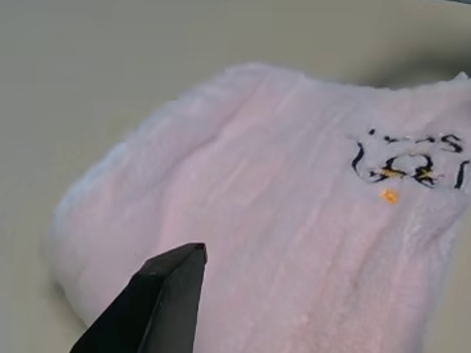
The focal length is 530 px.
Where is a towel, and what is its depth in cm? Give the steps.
Location: (326, 193)
Edges: (110, 153), (443, 287)
Span in pixels = sqrt((443 - 110)**2 + (287 - 153)**2) = 359 px
True span ~ 13.3 cm
Depth = focal length * true span / span in pixels = 530 * 13.3 / 359 = 19.6 cm
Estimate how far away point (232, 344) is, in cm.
16.2
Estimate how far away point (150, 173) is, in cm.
19.6
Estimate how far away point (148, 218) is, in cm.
18.7
